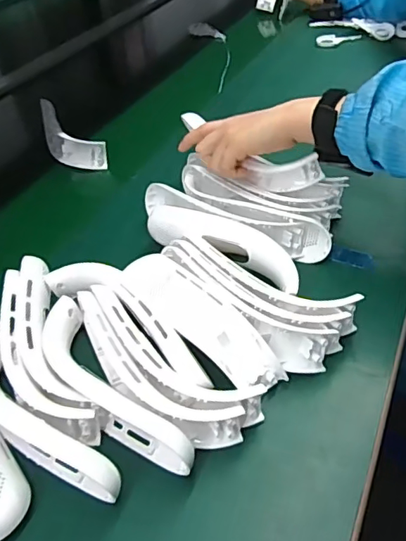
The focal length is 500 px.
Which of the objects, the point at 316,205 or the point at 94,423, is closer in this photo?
the point at 94,423

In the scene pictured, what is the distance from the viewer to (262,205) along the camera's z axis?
0.54 m

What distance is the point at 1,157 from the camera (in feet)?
5.26

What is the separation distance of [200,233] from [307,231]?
119 millimetres

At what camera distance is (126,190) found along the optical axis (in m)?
0.70

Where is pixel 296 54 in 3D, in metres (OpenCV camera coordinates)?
(0.196, -0.451, 1.009)

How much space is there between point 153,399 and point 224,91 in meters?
0.68

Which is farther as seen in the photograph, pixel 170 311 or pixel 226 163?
pixel 226 163

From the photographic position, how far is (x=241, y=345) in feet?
1.39

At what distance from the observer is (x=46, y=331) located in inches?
18.00

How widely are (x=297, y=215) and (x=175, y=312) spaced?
6.96 inches

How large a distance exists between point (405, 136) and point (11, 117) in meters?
1.46

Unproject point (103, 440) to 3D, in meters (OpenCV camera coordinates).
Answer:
(-0.077, 0.133, 0.419)

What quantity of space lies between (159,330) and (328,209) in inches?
9.48

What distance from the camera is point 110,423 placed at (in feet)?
1.40

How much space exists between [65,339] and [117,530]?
164mm

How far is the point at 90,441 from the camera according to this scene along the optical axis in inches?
16.40

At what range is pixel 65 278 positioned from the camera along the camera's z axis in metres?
0.52

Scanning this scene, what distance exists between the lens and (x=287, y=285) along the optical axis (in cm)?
46.5

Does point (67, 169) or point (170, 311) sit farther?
point (67, 169)

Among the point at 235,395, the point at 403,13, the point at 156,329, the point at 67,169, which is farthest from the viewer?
the point at 403,13

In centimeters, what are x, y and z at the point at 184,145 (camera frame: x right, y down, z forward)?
(-2.0, -14.9, 59.2)

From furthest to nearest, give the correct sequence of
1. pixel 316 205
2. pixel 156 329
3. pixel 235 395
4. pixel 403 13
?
pixel 403 13
pixel 316 205
pixel 156 329
pixel 235 395
